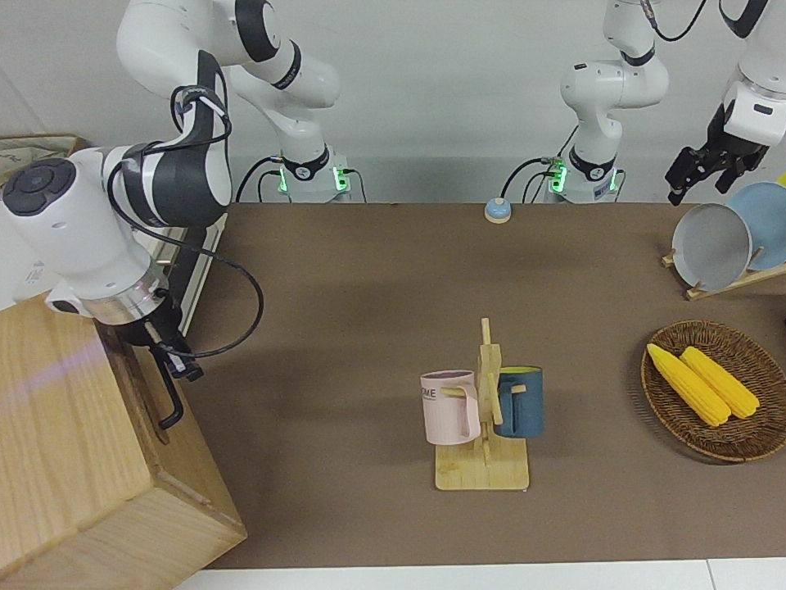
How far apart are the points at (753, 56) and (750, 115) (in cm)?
6.9
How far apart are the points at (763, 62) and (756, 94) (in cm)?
3.6
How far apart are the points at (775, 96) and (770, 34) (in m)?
0.072
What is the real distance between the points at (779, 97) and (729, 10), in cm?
12.9
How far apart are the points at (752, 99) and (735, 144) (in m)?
0.074
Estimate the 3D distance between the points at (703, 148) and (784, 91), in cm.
12.7
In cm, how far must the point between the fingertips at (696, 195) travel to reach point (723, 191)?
4.5
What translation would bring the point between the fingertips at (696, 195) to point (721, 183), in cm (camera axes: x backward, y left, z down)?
0.0, -4.1, -2.0
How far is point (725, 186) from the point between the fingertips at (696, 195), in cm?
4.5
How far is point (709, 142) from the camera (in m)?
0.700
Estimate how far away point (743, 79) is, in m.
0.616
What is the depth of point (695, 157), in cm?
69.7
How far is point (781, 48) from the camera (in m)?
0.564
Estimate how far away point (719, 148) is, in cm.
69.1
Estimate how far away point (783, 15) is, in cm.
55.0
